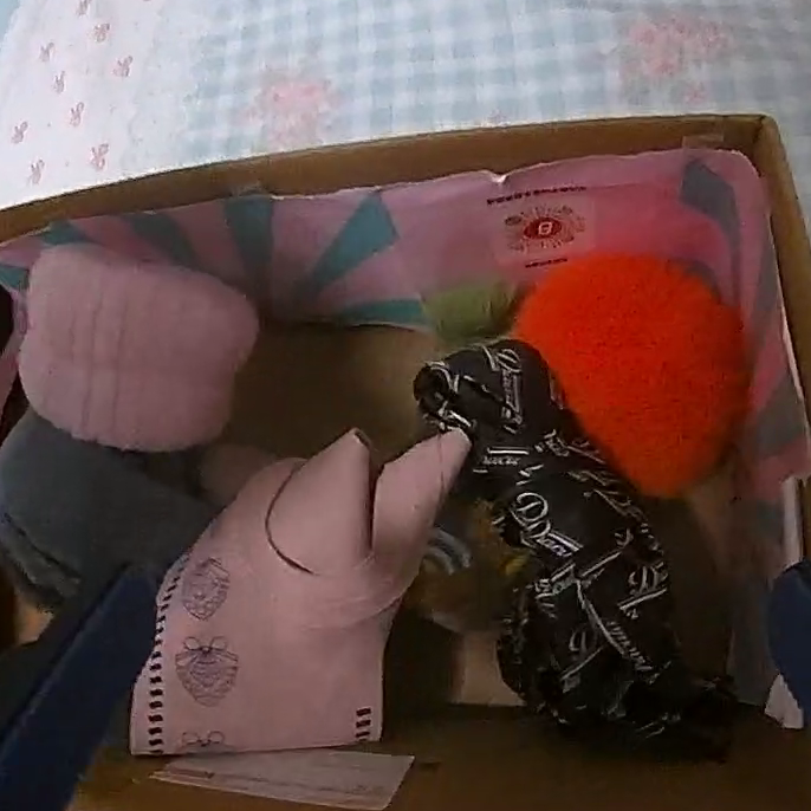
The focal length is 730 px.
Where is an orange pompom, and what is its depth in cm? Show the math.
Location: (633, 371)
Opposite edges: (568, 261), (728, 452)
Apparent size = sqrt((728 - 568)^2 + (452 - 261)^2) = 249 px
Actual size ≈ 6.8 cm
Depth = focal length * actual size / apparent size = 730 * 6.8 / 249 = 19.9 cm
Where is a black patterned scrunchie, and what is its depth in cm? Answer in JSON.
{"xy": [573, 560], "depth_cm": 16.5}
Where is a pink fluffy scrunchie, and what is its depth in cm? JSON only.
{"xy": [136, 359], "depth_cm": 18.7}
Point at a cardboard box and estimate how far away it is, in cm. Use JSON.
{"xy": [810, 383], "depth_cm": 13.5}
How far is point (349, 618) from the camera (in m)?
0.176
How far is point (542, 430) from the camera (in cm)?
18.1
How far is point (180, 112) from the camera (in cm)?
31.6
